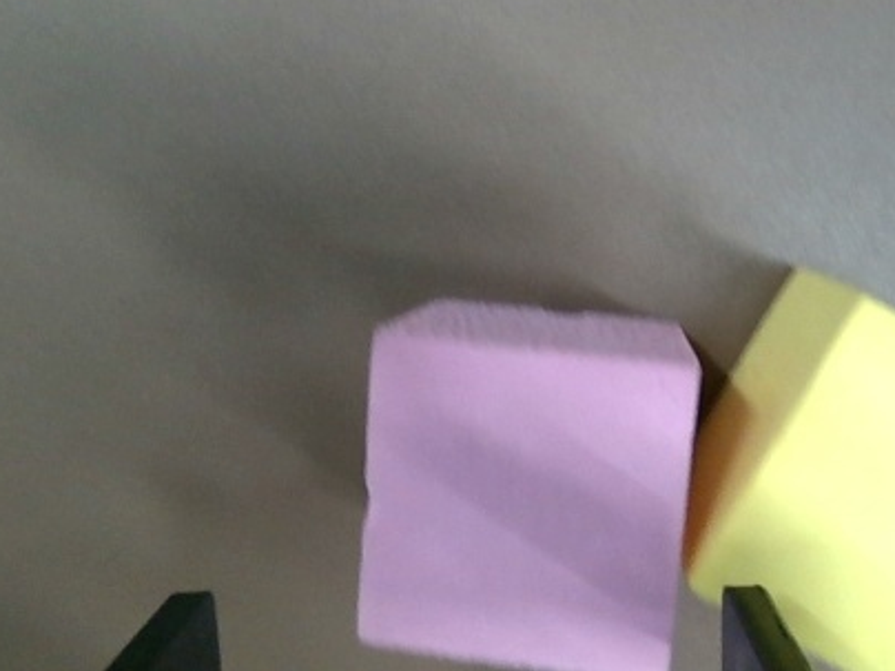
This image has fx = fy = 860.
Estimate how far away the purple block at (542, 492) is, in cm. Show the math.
True size ≈ 5.8 cm
Opposite edges: (366, 474), (683, 507)
Size in the image = √((683 − 366)² + (507 − 474)²) = 319 px
Depth = focal length × true size / size in the image = 860 × 5.8 / 319 = 15.6 cm
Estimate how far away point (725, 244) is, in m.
0.204
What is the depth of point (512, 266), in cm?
21.1
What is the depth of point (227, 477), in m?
0.225
